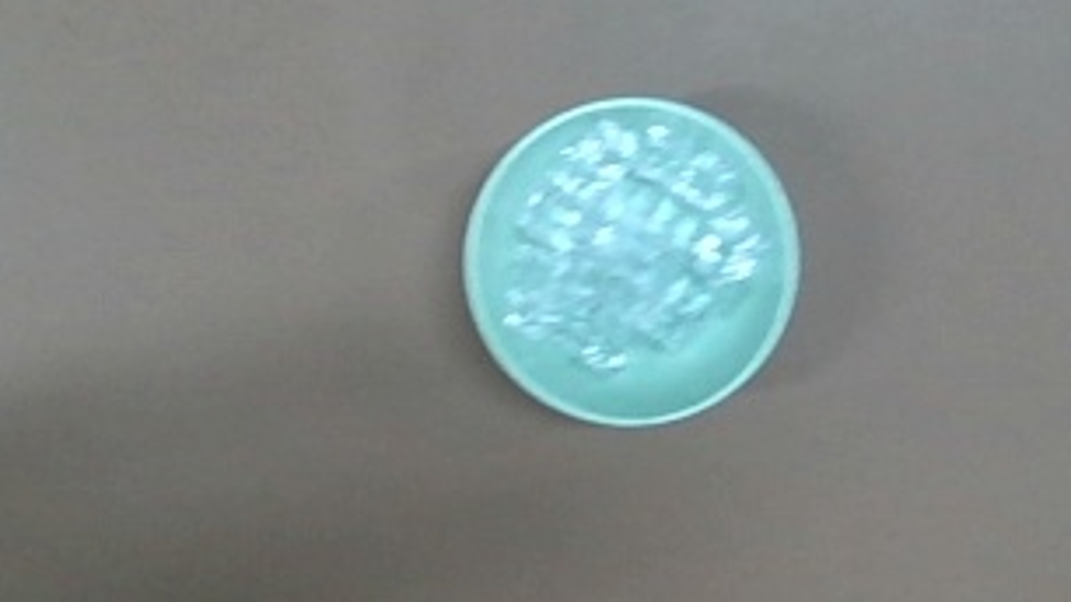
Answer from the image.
Q: Let's figure out how wide the bowl located at (635, 260) is. Give it in cm.
A: 13.7
Q: What's the z-distance of the bowl located at (635, 260) from the camera? Give it in cm.
A: 57.4
